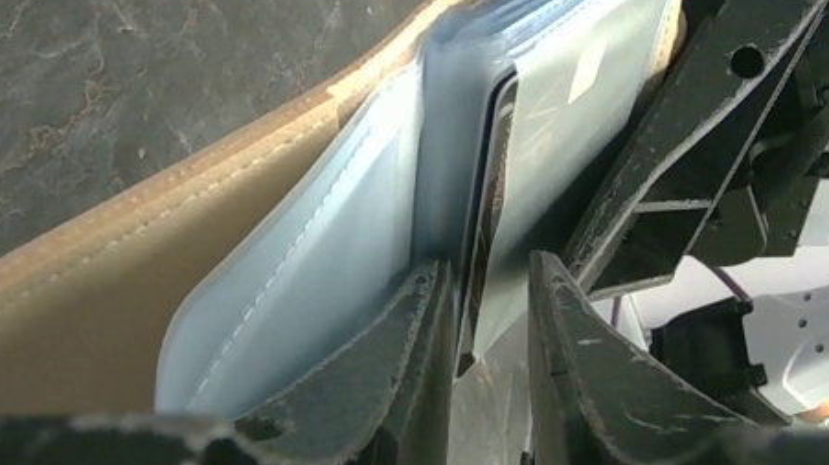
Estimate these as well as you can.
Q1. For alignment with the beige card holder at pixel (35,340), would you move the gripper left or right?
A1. Left.

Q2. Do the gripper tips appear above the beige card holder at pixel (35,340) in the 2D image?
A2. Yes.

